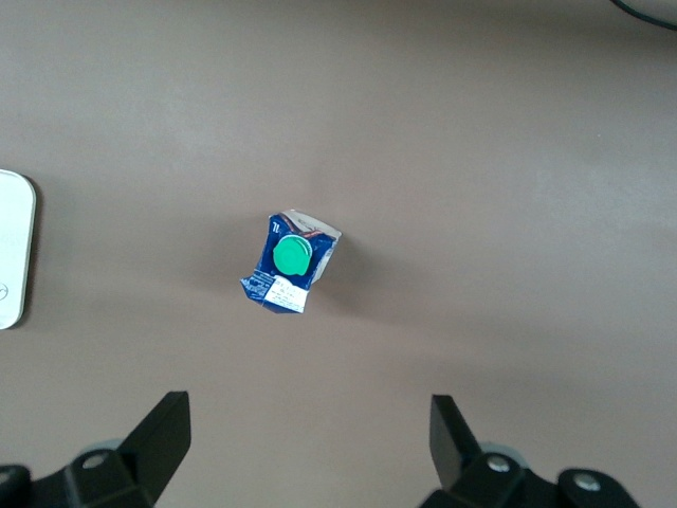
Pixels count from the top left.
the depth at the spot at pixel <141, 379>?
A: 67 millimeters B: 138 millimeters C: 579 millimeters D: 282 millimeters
C
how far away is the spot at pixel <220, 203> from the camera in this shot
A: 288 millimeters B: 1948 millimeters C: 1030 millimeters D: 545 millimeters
D
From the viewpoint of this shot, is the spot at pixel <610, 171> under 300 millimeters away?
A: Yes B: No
B
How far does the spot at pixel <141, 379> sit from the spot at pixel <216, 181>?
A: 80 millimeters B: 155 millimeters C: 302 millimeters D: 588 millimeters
C
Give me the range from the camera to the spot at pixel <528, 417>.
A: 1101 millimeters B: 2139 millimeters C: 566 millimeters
C
